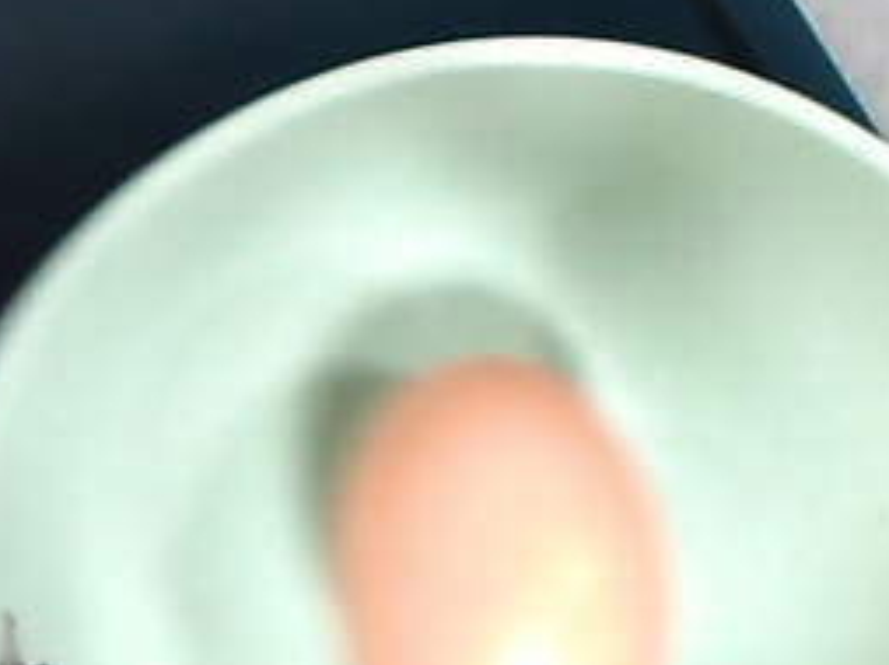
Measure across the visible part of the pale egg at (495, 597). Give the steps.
True size ≈ 4.4 cm
Edges: (348, 627), (667, 564)
Size in the image = √((667 − 348)² + (627 − 564)²) = 325 px
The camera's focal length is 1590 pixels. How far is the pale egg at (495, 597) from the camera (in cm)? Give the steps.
Depth = focal length × true size ÷ size in the image = 1590 × 4.4 ÷ 325 = 21.5 cm
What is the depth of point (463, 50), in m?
0.180
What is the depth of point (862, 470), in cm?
21.7
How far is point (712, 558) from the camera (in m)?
0.231
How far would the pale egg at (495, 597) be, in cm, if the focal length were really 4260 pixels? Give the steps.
Depth = focal length × true size ÷ size in the image = 4260 × 4.4 ÷ 325 = 57.7 cm
